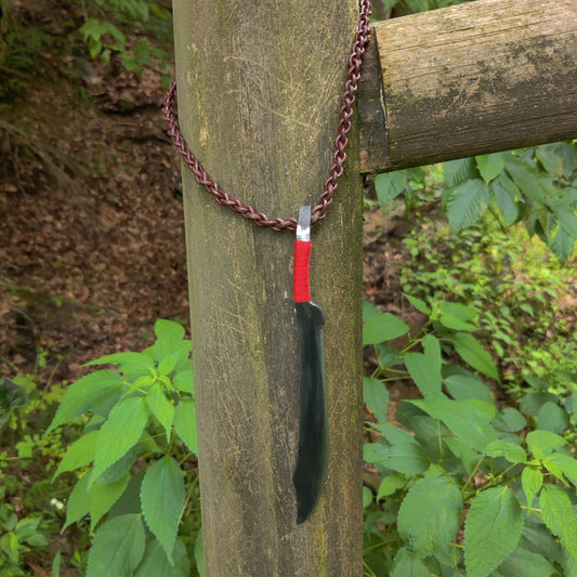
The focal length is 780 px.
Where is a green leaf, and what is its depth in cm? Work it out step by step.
Pixel: (164, 500)
Edge pixels: (162, 458), (169, 558)
Apparent size = √((169 − 162)² + (558 − 458)²) = 100 px
True size ≈ 6.1 cm
Depth = focal length × true size ÷ apparent size = 780 × 6.1 ÷ 100 = 47.6 cm
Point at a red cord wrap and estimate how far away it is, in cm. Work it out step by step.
Pixel: (301, 271)
Edge pixels: (301, 301), (302, 240)
Apparent size = √((302 − 301)² + (301 − 240)²) = 61 px
True size ≈ 2.8 cm
Depth = focal length × true size ÷ apparent size = 780 × 2.8 ÷ 61 = 35.8 cm
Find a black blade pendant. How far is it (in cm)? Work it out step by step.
Pixel: (310, 380)
Edge pixels: (305, 207), (310, 514)
Apparent size = √((310 − 305)² + (514 − 207)²) = 307 px
True size ≈ 14.9 cm
Depth = focal length × true size ÷ apparent size = 780 × 14.9 ÷ 307 = 37.9 cm
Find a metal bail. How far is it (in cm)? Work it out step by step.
Pixel: (303, 224)
Edge pixels: (302, 239), (305, 207)
Apparent size = √((305 − 302)² + (239 − 207)²) = 32 px
True size ≈ 1.5 cm
Depth = focal length × true size ÷ apparent size = 780 × 1.5 ÷ 32 = 36.6 cm
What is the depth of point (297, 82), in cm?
35.8
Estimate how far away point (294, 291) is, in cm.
36.4
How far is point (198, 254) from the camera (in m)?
0.392
